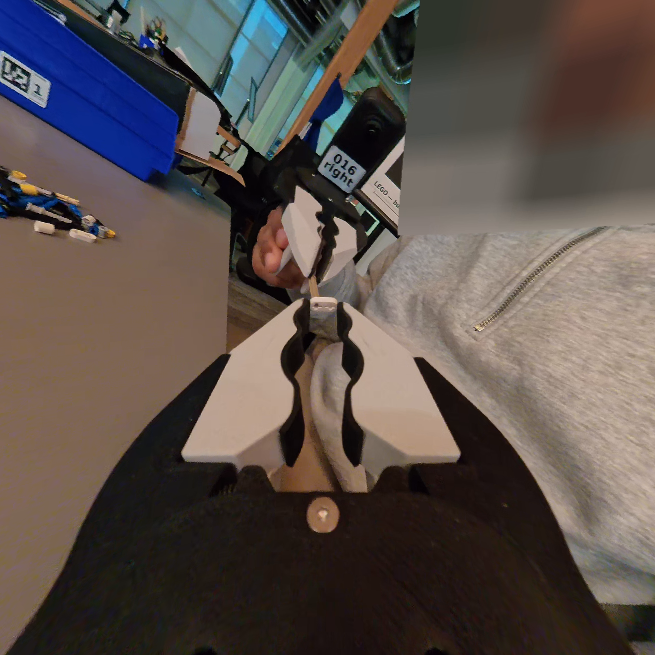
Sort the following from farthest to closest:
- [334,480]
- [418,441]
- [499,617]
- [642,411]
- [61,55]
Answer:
1. [61,55]
2. [334,480]
3. [642,411]
4. [418,441]
5. [499,617]

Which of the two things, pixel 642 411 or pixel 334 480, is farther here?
pixel 334 480

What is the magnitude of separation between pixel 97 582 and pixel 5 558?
0.258ft

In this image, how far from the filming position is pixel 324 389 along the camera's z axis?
264mm

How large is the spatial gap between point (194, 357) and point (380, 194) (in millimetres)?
696

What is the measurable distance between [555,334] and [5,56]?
585 millimetres

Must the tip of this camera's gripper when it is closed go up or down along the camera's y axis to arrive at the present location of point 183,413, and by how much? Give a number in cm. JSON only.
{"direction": "down", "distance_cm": 3.7}

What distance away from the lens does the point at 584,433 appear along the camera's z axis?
0.161 m

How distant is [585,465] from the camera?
15.6 cm

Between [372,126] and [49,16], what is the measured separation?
1.147ft

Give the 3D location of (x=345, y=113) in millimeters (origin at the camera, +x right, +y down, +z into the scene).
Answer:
(319, -3740, 4808)

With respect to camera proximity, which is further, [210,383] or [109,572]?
[210,383]

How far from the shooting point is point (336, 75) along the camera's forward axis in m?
2.271

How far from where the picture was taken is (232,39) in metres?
4.702

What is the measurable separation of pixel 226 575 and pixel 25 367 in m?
0.150

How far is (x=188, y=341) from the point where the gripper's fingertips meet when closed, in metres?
0.121

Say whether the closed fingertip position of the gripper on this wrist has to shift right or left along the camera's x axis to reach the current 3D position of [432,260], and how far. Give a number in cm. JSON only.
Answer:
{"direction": "right", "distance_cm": 11.4}

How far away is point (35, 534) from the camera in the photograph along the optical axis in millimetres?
92

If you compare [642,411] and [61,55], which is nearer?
[642,411]

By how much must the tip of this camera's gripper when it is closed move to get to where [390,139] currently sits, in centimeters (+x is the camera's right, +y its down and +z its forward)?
(5.3, -14.6, 8.1)

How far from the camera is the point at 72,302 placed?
168 mm

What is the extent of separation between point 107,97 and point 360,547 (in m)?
0.493

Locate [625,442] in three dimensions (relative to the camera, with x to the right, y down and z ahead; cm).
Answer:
(16.2, 6.3, 15.0)

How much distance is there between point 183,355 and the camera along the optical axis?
19.4 cm

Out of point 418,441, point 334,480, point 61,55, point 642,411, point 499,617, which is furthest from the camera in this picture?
point 61,55

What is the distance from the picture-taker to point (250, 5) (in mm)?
4523

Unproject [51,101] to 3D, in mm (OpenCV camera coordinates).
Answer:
(-319, -261, 318)
